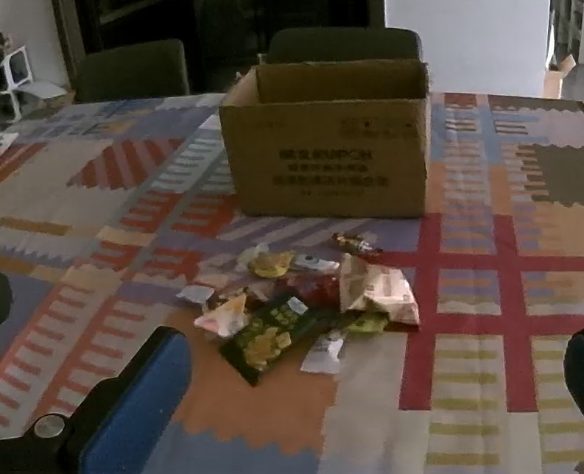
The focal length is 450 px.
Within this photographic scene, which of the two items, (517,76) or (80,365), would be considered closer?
(80,365)

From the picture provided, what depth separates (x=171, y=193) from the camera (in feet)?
2.150

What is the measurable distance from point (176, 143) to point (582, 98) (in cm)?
275.3

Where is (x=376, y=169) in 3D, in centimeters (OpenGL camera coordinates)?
(9.2, 7.4, -48.8)

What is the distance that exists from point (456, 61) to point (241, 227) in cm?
128.7

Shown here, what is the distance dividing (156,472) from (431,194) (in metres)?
0.450

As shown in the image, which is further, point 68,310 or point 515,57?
point 515,57

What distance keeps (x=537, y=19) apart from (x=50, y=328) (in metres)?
1.643

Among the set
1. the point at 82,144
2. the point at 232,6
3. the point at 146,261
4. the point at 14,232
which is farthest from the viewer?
the point at 232,6

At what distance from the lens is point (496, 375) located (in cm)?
33.9

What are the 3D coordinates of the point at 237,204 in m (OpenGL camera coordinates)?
(-0.073, 0.042, -0.605)

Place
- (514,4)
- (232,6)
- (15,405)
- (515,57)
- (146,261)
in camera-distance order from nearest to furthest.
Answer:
1. (15,405)
2. (146,261)
3. (514,4)
4. (515,57)
5. (232,6)

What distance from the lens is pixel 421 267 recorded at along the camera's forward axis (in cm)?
45.9

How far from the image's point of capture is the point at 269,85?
60.3 cm

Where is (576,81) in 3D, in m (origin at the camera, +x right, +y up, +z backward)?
(2.032, 1.119, -2.681)

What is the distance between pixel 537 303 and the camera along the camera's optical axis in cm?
38.9

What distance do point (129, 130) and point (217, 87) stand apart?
1159 millimetres

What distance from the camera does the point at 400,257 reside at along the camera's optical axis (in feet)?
1.562

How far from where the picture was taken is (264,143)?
19.74 inches

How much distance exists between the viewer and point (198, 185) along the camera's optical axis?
66.0cm

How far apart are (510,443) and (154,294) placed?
0.381 metres

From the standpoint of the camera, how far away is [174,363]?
0.354ft

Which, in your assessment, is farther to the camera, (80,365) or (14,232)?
(14,232)
